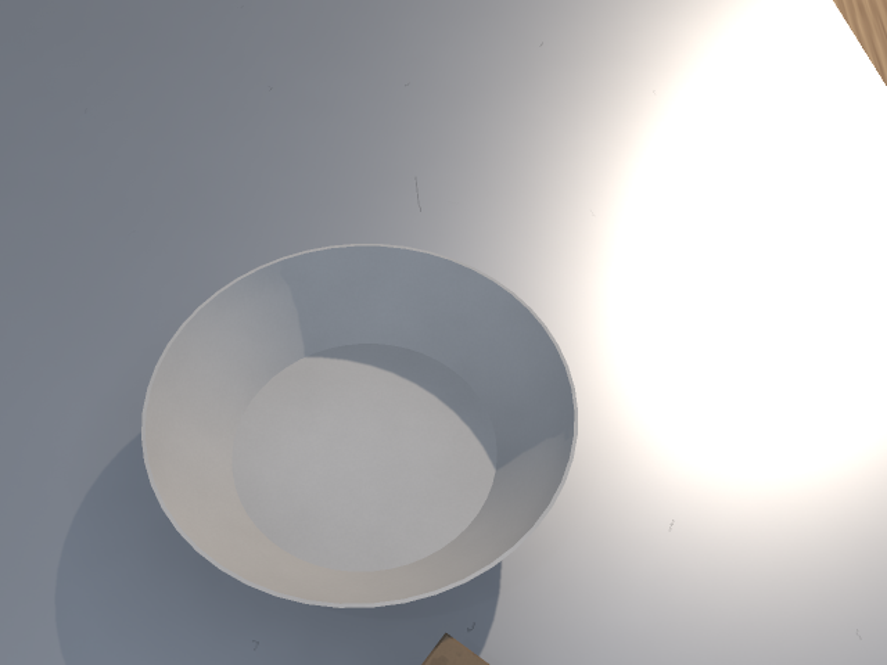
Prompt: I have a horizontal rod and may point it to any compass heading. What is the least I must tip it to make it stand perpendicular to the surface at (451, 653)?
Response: 90 degrees

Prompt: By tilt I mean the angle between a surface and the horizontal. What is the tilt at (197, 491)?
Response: 51 degrees

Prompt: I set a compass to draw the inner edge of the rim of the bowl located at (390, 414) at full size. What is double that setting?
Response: 12 cm

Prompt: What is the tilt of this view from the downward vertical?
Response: 38 degrees

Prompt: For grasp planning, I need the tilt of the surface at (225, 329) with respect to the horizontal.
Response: 54 degrees

